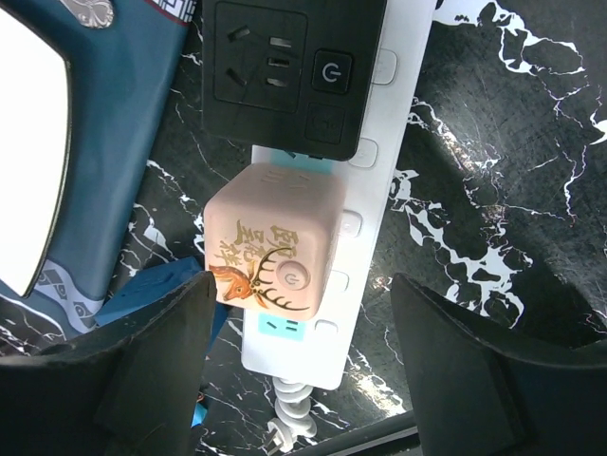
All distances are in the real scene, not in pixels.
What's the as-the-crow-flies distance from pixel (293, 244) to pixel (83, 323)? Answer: 26.4 centimeters
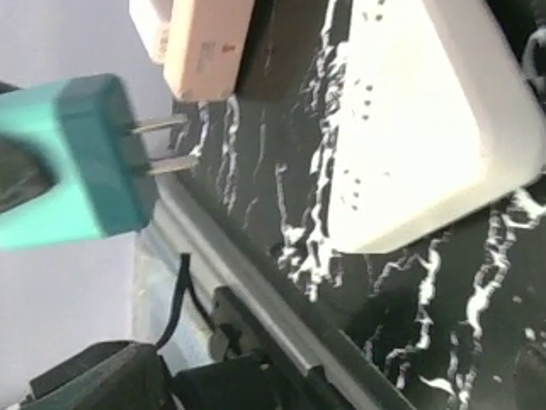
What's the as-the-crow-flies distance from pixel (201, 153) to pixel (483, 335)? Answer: 32.2 centimeters
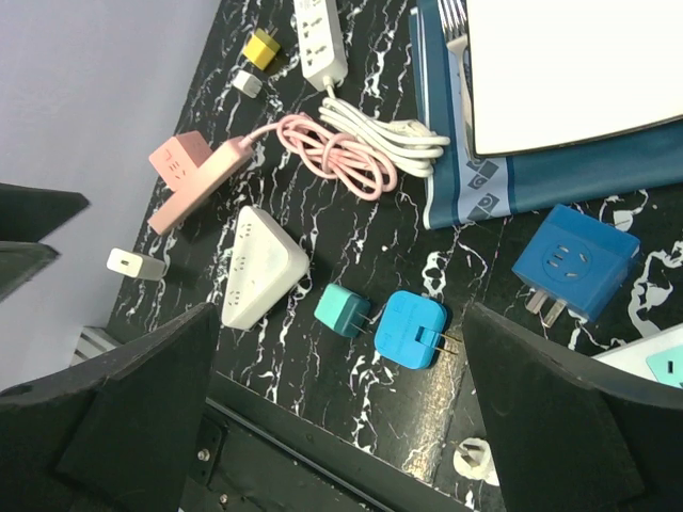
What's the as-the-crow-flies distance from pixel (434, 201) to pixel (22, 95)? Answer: 61.9 centimeters
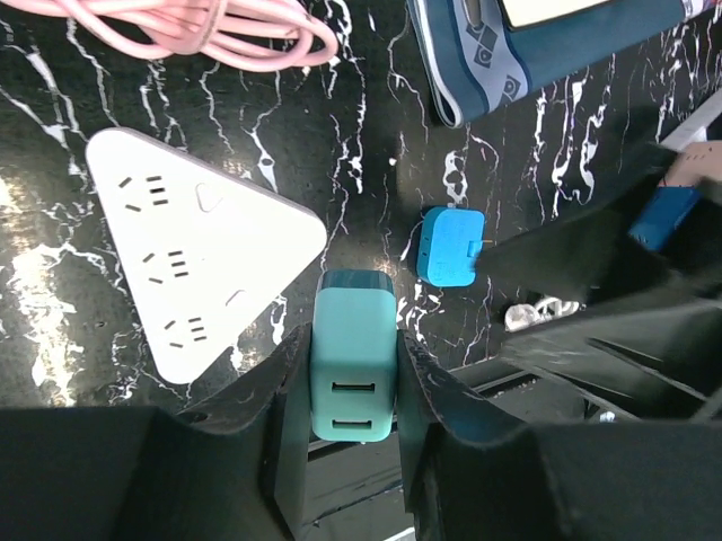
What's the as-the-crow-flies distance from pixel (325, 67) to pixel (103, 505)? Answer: 30.1 centimeters
